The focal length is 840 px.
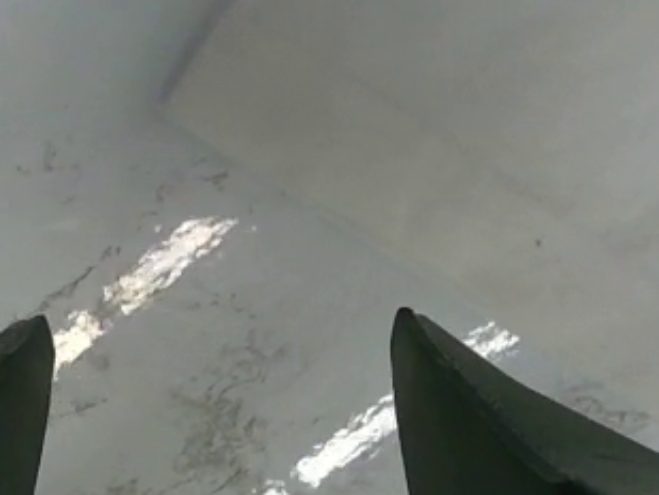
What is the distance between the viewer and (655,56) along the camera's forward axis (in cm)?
18.1

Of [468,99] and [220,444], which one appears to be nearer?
[468,99]

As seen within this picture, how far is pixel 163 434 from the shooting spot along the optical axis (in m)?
0.199

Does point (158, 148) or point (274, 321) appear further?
point (274, 321)

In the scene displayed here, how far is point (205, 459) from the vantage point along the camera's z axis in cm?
20.5

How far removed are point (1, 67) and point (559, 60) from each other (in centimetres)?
11.3

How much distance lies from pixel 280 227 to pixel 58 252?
0.158ft

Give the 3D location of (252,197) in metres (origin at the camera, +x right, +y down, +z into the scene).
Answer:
(-0.017, -0.011, 0.178)

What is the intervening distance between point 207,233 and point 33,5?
0.193 feet

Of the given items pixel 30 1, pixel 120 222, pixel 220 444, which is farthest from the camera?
pixel 220 444

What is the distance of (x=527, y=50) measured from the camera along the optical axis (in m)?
0.175

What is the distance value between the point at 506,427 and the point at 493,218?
98 mm

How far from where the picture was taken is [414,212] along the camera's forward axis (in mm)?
186

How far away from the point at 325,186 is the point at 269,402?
56mm

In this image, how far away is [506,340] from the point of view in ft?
0.673

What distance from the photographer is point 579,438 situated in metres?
0.096

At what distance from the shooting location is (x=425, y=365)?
5.00 inches

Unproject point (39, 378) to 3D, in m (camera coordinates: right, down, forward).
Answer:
(-0.049, 0.022, 0.137)

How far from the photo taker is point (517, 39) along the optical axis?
0.174 meters

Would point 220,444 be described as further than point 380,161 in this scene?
Yes

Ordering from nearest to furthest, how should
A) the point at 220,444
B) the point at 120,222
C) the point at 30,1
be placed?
the point at 30,1 < the point at 120,222 < the point at 220,444

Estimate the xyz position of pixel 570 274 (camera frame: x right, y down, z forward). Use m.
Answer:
(0.055, 0.006, 0.200)
